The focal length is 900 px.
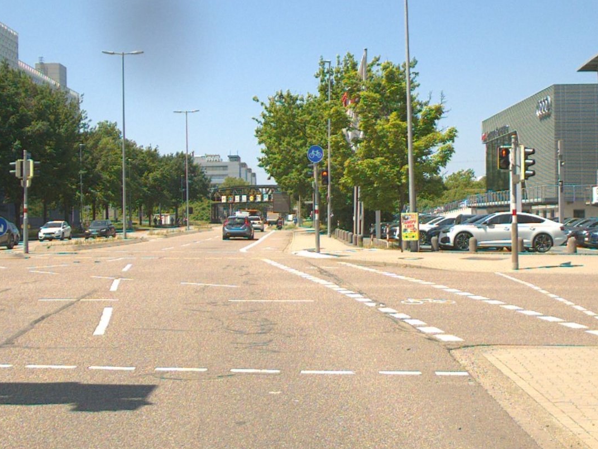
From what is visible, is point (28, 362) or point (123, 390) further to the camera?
point (28, 362)

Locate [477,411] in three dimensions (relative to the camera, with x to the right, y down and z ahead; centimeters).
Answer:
(135, 135, 683)

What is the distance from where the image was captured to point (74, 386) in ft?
25.3

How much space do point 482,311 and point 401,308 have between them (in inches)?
46.9

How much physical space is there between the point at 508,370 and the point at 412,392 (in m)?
1.41

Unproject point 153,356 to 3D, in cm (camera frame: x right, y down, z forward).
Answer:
(-148, 129, 928)

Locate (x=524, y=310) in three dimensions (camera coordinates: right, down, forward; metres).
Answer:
(3.31, 1.21, 13.23)

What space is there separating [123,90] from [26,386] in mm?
44800

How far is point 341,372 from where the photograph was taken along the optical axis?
8.43 metres

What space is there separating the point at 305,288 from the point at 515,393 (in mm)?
9490

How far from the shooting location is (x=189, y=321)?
1205 centimetres

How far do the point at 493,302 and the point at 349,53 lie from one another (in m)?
52.6

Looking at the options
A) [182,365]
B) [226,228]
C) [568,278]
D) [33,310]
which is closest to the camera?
[182,365]

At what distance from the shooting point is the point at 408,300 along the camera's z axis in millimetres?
14783

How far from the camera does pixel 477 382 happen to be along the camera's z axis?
801cm

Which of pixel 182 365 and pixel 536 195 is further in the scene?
pixel 536 195

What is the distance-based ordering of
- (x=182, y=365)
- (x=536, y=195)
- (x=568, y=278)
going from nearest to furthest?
(x=182, y=365), (x=568, y=278), (x=536, y=195)

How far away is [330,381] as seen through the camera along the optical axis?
7.99 metres

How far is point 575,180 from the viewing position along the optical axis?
75.1 metres

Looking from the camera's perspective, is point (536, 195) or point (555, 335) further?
point (536, 195)

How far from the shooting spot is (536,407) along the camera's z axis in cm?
695

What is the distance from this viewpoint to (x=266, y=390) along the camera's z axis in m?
7.65

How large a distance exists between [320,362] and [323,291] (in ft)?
24.4
